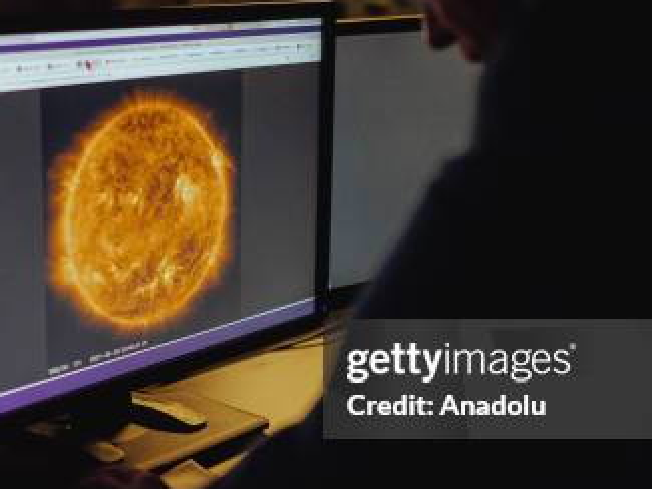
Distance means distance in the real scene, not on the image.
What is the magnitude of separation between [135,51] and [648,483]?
0.57m

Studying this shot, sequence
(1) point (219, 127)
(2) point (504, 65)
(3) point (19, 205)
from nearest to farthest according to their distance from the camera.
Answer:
(2) point (504, 65) < (3) point (19, 205) < (1) point (219, 127)

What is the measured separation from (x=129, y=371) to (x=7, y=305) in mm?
165

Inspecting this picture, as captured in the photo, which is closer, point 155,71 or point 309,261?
point 155,71

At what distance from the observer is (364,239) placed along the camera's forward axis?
4.84 feet

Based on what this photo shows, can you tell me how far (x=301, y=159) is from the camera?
48.6 inches

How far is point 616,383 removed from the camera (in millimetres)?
704

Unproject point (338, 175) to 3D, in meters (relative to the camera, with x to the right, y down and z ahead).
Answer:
(0.01, -0.08, 1.42)

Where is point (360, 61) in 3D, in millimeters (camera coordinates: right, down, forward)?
(40, -215, 1388)

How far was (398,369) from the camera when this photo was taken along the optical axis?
25.5 inches

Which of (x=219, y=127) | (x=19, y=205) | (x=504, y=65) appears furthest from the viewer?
(x=219, y=127)

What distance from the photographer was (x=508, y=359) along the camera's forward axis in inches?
25.6

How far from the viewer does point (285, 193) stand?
1.23 m

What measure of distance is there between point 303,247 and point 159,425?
0.25 m

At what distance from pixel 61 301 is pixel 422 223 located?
533mm

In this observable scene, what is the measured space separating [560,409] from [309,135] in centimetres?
61

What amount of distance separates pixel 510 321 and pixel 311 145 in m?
0.67

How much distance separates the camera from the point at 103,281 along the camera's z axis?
105cm

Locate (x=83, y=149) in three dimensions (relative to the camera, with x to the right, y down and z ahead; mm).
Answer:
(-210, -83, 1006)

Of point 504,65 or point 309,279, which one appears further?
point 309,279

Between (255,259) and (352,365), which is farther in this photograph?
(255,259)

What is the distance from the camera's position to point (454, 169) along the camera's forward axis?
1.86ft

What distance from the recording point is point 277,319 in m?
1.26
